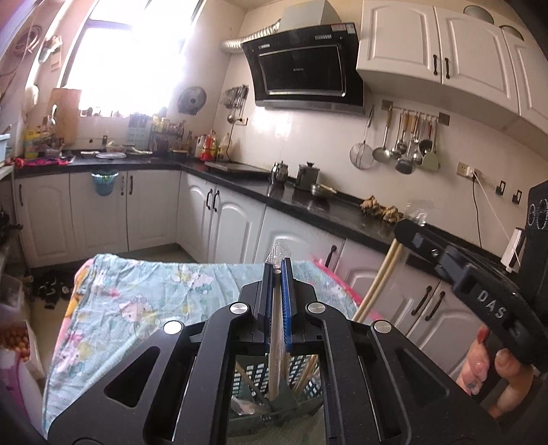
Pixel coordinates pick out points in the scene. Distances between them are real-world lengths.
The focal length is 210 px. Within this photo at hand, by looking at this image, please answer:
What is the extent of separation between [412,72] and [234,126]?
5.109 ft

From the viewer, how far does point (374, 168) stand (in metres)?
1.12

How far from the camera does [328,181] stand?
1.32 metres

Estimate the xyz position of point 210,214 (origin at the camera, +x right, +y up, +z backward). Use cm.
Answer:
(-37.5, 2.2, -122.6)

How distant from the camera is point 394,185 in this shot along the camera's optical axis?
1.06 metres

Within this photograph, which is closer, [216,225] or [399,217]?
[399,217]

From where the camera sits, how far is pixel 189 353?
2.57 inches

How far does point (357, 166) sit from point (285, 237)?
25.96 inches

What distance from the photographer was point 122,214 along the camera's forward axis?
44.54 inches

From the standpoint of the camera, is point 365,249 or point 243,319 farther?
point 365,249

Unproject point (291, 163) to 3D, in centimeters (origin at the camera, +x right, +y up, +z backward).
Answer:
(13.1, 39.5, -148.1)

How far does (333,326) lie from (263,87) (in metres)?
1.71

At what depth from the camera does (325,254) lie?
31.00 inches

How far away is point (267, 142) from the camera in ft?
5.24

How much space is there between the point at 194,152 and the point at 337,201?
1.36 m

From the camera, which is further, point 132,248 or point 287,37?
point 132,248

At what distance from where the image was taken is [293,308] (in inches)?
3.21
